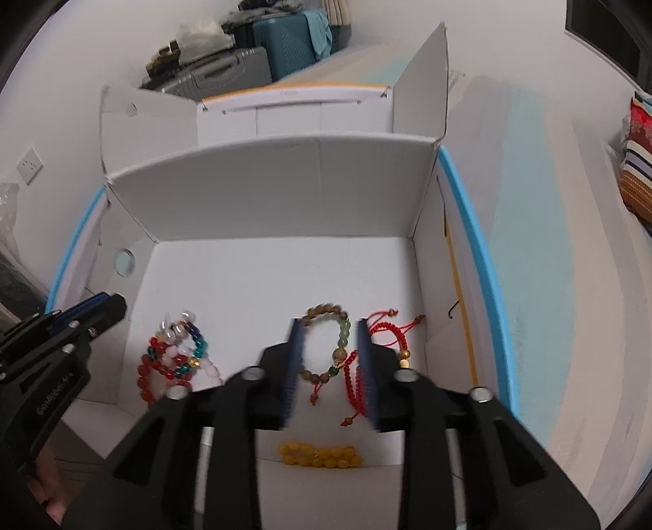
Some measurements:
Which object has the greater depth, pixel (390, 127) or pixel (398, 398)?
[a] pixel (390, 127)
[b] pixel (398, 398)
a

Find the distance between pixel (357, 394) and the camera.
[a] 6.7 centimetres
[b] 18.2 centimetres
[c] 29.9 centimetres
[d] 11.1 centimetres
b

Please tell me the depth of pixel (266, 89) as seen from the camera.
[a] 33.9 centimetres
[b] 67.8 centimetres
a

